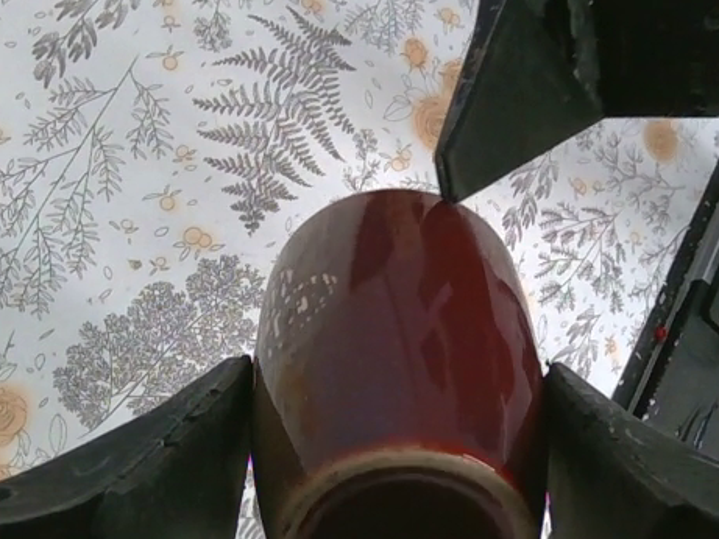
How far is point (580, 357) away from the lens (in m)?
0.506

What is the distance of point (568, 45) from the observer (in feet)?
0.599

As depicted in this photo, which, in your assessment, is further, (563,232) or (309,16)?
(563,232)

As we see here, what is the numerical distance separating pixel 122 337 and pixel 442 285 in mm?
305

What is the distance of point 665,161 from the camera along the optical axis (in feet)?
1.869

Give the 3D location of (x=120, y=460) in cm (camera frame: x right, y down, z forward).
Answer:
(-3.1, 2.5, 8.9)

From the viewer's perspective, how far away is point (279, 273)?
150mm

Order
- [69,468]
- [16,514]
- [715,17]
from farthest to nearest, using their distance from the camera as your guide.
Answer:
1. [715,17]
2. [69,468]
3. [16,514]

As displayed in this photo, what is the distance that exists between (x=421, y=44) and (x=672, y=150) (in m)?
0.251

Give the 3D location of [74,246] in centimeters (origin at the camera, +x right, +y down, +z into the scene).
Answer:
(-15.9, -1.2, 38.7)

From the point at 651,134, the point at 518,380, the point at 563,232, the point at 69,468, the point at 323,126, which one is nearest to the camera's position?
the point at 69,468

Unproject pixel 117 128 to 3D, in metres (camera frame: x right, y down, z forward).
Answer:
(-0.141, -0.082, 0.405)

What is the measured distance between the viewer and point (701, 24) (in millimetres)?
175

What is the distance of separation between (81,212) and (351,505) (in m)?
0.338

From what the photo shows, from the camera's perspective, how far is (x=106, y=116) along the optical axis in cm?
40.4

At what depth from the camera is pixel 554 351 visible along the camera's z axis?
49.7 centimetres

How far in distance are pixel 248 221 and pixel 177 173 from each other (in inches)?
2.01

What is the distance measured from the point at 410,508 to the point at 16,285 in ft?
1.103

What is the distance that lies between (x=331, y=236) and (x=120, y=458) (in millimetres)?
69

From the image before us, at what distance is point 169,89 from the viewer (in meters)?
0.420

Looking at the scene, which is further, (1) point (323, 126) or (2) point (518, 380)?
(1) point (323, 126)

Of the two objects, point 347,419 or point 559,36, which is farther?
point 559,36

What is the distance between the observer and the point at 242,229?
1.390ft
